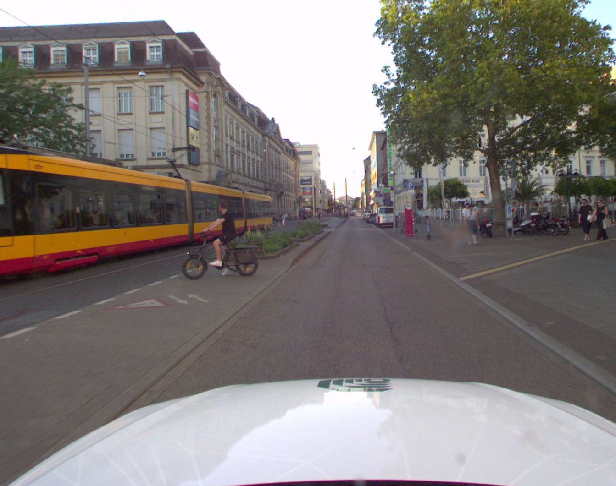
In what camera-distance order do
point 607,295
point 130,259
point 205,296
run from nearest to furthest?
point 607,295 < point 205,296 < point 130,259

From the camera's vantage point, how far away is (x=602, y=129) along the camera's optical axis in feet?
63.5

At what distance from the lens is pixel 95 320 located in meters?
7.11

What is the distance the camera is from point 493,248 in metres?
16.1

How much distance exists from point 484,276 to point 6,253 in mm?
11084

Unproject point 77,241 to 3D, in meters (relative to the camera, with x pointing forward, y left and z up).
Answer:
(13.49, 6.53, 0.10)

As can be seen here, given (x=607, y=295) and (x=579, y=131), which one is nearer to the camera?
(x=607, y=295)

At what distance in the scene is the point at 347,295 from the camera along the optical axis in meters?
8.48

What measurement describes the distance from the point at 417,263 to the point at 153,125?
136 feet

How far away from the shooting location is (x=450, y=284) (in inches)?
368

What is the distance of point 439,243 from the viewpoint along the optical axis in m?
19.6

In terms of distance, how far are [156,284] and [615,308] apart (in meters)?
8.94

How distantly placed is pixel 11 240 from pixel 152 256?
7489 millimetres

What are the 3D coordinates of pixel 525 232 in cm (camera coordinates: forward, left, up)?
(2162, -1108, 52)

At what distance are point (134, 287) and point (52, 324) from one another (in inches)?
135

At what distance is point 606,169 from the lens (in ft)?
194

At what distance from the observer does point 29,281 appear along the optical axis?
12427mm

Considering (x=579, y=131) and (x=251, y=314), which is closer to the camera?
(x=251, y=314)

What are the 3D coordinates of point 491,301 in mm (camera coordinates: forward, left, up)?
(7413, -3156, -971)

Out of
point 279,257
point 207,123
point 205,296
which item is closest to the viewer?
point 205,296

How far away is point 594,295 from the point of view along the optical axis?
23.2 feet

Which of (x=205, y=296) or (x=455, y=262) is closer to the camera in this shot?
(x=205, y=296)

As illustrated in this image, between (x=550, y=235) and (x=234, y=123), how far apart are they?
51771mm
